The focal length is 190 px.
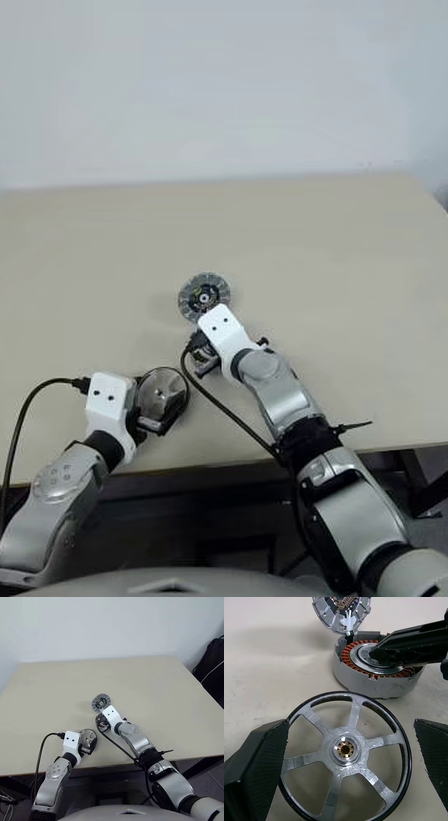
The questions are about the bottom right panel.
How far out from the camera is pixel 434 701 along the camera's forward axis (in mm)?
184

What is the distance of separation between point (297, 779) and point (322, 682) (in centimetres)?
10.4

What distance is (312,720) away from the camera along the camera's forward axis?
0.12 meters

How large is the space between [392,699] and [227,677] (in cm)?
16.9

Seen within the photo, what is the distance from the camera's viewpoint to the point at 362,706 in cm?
17.4

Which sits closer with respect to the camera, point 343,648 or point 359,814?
point 359,814

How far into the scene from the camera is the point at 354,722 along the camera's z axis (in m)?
0.12

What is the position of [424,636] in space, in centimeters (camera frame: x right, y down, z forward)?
(6.9, -5.7, 14.3)

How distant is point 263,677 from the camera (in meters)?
0.19

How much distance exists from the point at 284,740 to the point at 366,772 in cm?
5.1

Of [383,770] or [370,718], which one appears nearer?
[383,770]

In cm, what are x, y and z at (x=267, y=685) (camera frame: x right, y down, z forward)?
(-6.9, -2.4, 18.4)

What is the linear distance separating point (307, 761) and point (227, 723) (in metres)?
0.09

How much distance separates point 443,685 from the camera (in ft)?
0.67

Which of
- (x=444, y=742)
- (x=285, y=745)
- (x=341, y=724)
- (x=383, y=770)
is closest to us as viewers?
(x=444, y=742)

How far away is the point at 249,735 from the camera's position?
0.07m

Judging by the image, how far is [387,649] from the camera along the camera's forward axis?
0.17 metres

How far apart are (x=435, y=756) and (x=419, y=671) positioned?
0.363 feet

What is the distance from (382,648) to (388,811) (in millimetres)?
134

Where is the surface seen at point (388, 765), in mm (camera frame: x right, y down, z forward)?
(37, 41, 131)

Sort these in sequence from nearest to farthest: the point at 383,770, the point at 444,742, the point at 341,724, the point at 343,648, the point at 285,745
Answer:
the point at 444,742, the point at 285,745, the point at 383,770, the point at 341,724, the point at 343,648

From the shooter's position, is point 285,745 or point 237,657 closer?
point 285,745

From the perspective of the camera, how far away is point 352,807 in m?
0.11
